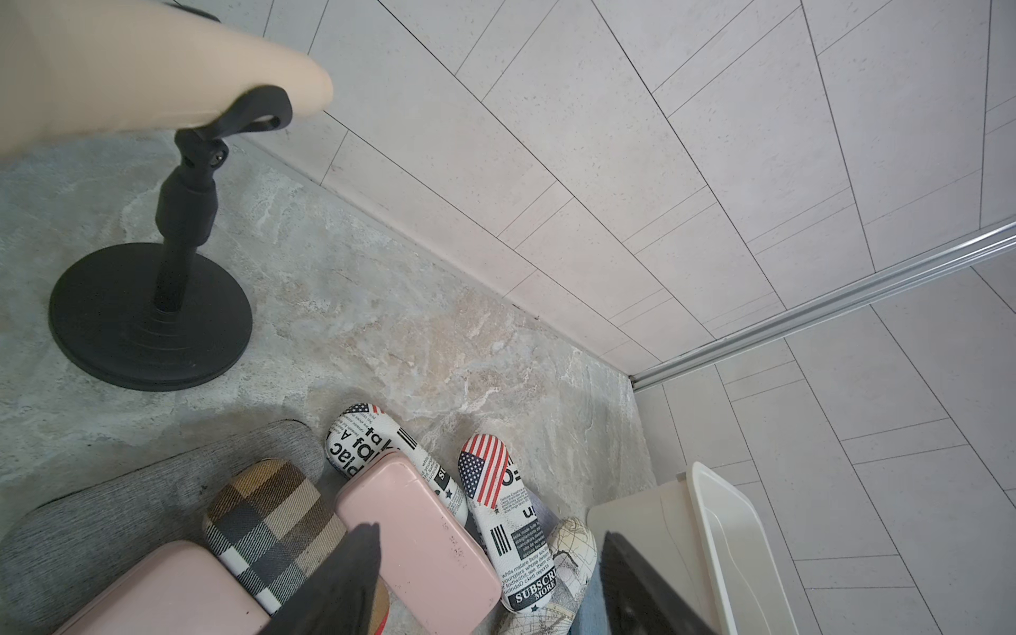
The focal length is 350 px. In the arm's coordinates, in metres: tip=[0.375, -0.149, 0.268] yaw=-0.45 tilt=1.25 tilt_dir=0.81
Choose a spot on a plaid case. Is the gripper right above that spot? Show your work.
Plaid case: at (273, 527)
Going straight down, the gripper lands at: (265, 586)
Offset right in the picture: about -0.008 m (as if seen from straight overhead; perspective puts the point's pixel right of the landing spot)
Offset up in the picture: about 0.028 m
Picture right, in the arm's axes = (cos(yaw), sin(yaw)) = (cos(-0.45), sin(-0.45)) = (0.900, -0.435)
Picture up, in the arm's axes = (-sin(yaw), cos(yaw)) = (0.435, 0.900)
Move = offset right * picture right + offset up * picture up = -0.008 * (0.900, -0.435) + 0.028 * (0.435, 0.900) = (0.005, 0.029) m
New position = tip + move = (0.375, -0.149) + (0.005, 0.029) = (0.380, -0.120) m
Distance to move = sqrt(0.005^2 + 0.029^2) = 0.029 m
Lined up (within 0.02 m)? 0.029 >= 0.02, so no
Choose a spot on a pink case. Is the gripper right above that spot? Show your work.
Pink case: at (439, 574)
Going straight down, the gripper lands at: (265, 586)
Offset right in the picture: about 0.133 m
Offset up in the picture: about 0.016 m
Picture right, in the arm's axes = (cos(yaw), sin(yaw)) = (cos(-0.45), sin(-0.45)) = (0.900, -0.435)
Picture up, in the arm's axes = (-sin(yaw), cos(yaw)) = (0.435, 0.900)
Move = offset right * picture right + offset up * picture up = 0.133 * (0.900, -0.435) + 0.016 * (0.435, 0.900) = (0.127, -0.043) m
New position = tip + move = (0.375, -0.149) + (0.127, -0.043) = (0.502, -0.192) m
Distance to move = sqrt(0.127^2 + (-0.043)^2) = 0.134 m
Lined up (within 0.02 m)? 0.134 >= 0.02, so no
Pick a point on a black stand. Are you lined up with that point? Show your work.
Black stand: at (150, 311)
Going straight down, the gripper lands at: (265, 586)
Offset right in the picture: about -0.125 m
Offset up in the picture: about 0.151 m
Picture right, in the arm's axes = (cos(yaw), sin(yaw)) = (cos(-0.45), sin(-0.45)) = (0.900, -0.435)
Picture up, in the arm's axes = (-sin(yaw), cos(yaw)) = (0.435, 0.900)
Move = offset right * picture right + offset up * picture up = -0.125 * (0.900, -0.435) + 0.151 * (0.435, 0.900) = (-0.047, 0.190) m
New position = tip + move = (0.375, -0.149) + (-0.047, 0.190) = (0.328, 0.041) m
Distance to move = sqrt((-0.047)^2 + 0.190^2) = 0.196 m
Lined up (within 0.02 m)? 0.196 >= 0.02, so no
